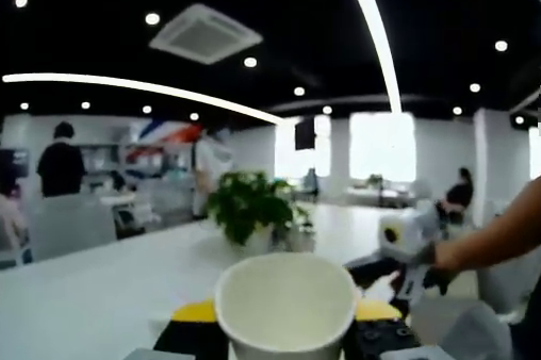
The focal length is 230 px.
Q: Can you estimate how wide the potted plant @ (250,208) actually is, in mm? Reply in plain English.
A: The potted plant @ (250,208) has a width of 295 millimeters.
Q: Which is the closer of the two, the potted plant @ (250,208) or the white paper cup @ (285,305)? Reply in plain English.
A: Between the potted plant @ (250,208) and the white paper cup @ (285,305), the one closer to the camera is the white paper cup.
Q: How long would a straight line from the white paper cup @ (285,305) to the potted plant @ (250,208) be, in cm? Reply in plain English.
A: The estimated distance from the potted plant @ (250,208) to the white paper cup @ (285,305) is 65.1 centimeters.
